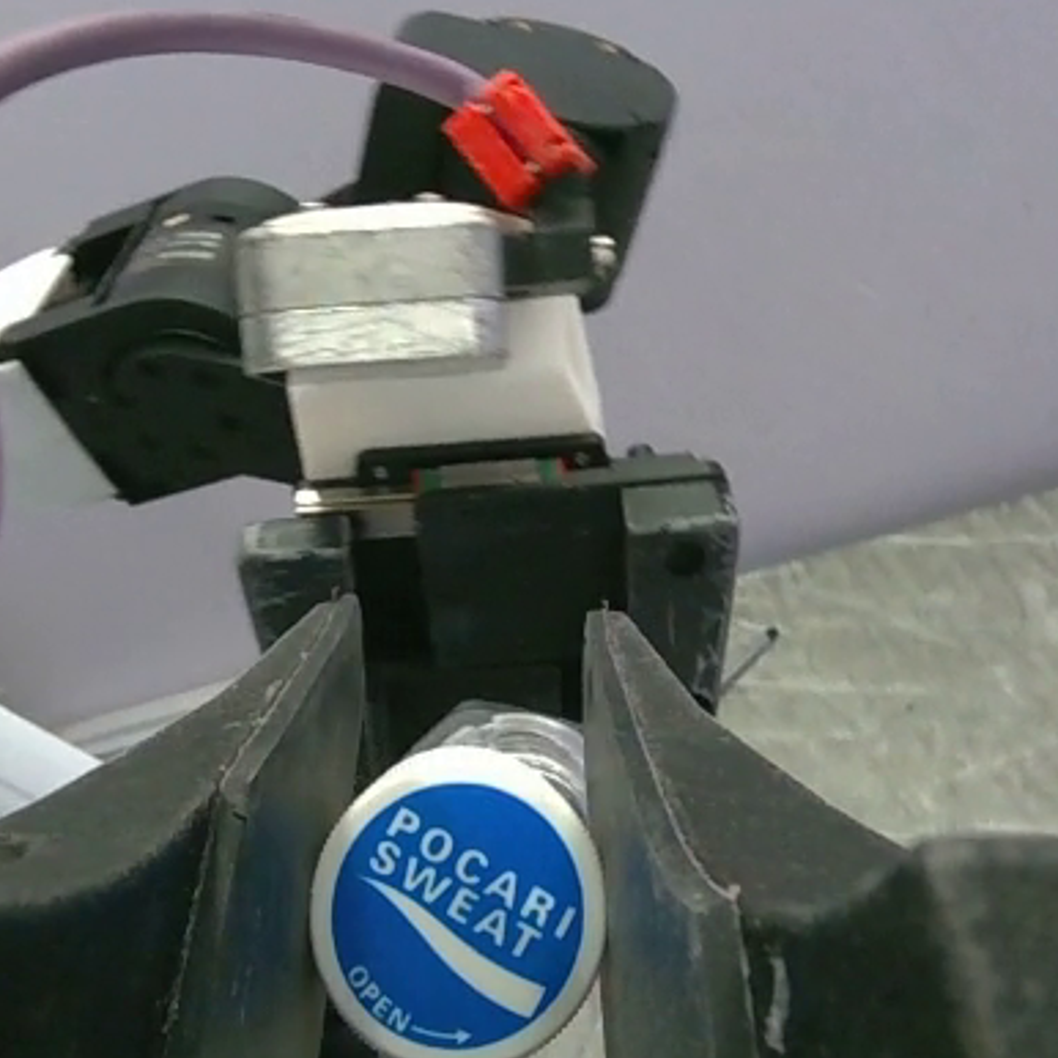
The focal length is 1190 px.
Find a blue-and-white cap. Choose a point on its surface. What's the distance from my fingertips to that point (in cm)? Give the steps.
Where the fingertips would meet: at (471, 634), depth ≈ 14.9 cm
Blue-and-white cap: at (459, 927), depth ≈ 11.2 cm
Forward = object depth - fingertip depth = 11.2 - 14.9 = -3.7 cm
Right of the fingertips ≈ 0.0 cm
Down from the fingertips ≈ 2.3 cm
Straight-line distance = √(forward² + right² + down²) = √((-3.7)² + 0.0² + 2.3²) = 4.4 cm
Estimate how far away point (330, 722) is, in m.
0.129
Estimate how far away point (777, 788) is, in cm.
8.8
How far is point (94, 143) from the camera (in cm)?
61.5
